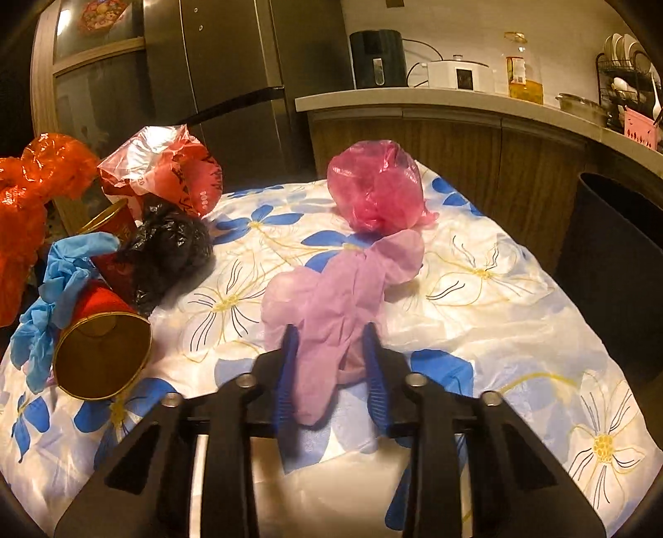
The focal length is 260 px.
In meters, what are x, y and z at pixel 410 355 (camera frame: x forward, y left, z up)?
(0.124, -0.042, -0.044)

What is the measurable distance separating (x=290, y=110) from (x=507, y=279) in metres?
0.787

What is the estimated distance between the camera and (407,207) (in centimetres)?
20.7

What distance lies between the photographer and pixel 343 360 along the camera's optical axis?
0.370ft

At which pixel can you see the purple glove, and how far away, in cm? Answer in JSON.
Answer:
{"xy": [332, 298], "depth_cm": 12.6}

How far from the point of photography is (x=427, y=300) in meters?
0.155

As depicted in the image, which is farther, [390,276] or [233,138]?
[233,138]

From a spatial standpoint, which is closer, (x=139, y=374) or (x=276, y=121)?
(x=139, y=374)

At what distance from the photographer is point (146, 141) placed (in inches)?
6.51

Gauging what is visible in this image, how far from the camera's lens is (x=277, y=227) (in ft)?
0.833

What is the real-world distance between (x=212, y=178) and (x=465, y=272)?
0.234m

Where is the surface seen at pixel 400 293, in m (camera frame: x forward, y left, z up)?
(0.161, -0.045, -0.015)

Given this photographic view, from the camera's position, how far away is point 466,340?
0.125 m

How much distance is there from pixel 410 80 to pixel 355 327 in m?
1.187

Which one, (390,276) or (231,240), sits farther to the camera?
(231,240)

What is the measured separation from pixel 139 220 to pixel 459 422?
0.800ft

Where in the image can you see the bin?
[622, 265]

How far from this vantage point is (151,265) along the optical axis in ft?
0.511

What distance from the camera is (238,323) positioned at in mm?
152

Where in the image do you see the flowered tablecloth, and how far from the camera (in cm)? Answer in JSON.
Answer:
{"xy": [477, 298], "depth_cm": 15.2}
